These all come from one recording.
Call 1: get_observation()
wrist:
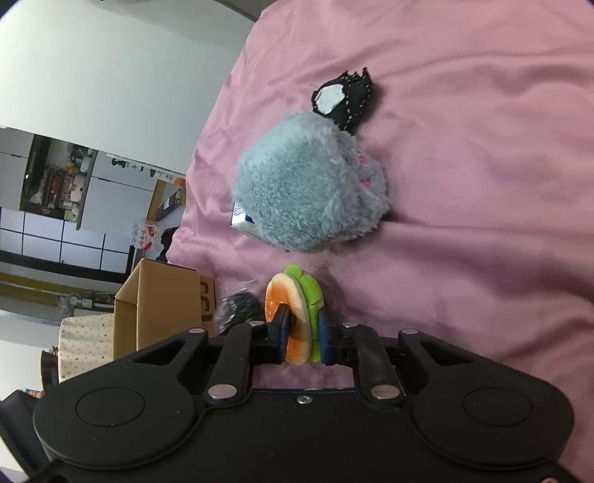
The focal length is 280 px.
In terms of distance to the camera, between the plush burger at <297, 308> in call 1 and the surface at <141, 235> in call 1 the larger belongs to the surface at <141, 235> in call 1.
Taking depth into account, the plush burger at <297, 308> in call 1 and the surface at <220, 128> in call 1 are thirty-two centimetres apart.
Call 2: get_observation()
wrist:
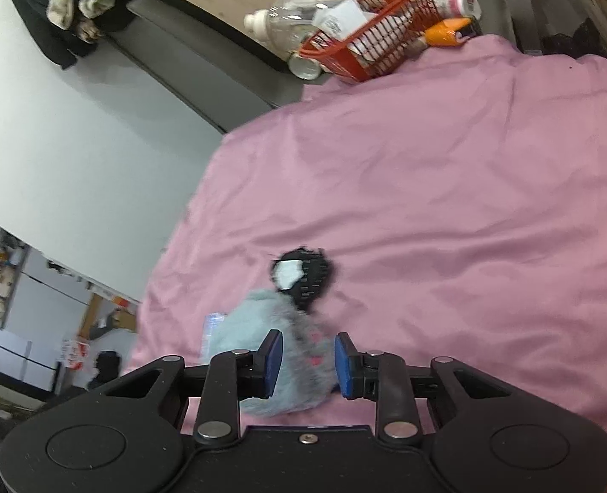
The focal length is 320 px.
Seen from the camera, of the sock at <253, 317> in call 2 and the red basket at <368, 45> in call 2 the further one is the red basket.
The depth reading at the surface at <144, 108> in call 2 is one hundred nineteen centimetres.
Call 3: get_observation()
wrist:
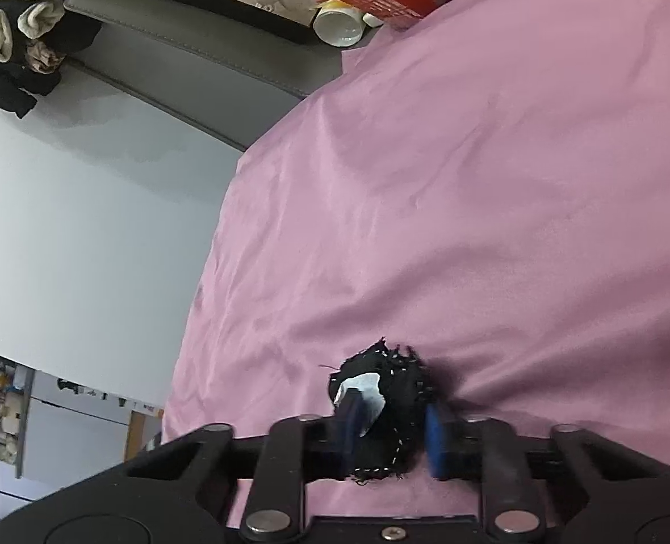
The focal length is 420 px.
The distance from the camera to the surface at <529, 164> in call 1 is nine centimetres.
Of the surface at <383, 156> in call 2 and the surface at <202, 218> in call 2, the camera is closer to the surface at <383, 156> in call 2.
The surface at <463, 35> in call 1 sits twelve centimetres from the camera.
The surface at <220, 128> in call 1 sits thirty-six centimetres from the camera.
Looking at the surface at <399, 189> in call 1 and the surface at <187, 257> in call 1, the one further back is the surface at <187, 257> in call 1.
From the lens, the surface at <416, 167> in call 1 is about fourteen centimetres away.
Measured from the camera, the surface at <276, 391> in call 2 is seventeen centimetres away.
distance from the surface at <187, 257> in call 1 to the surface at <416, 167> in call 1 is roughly thirty-three centimetres
